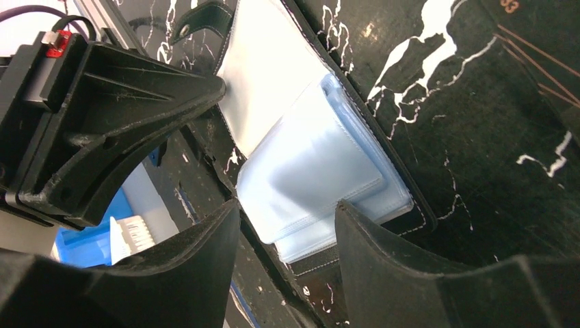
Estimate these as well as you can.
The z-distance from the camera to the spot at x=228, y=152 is 23 cm.
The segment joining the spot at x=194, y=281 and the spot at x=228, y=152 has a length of 16 cm.
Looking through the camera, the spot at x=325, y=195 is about 15 cm away.
